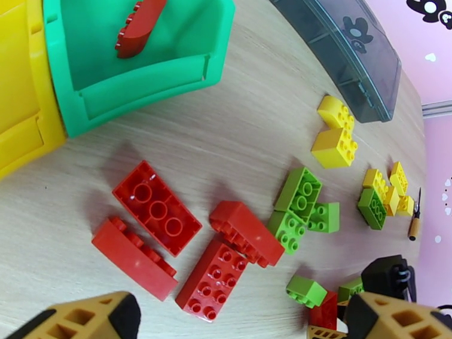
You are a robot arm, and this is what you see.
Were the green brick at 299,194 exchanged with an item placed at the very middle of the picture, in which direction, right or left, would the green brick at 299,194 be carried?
Left.

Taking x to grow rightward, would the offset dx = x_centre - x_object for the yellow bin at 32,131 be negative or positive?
Positive.

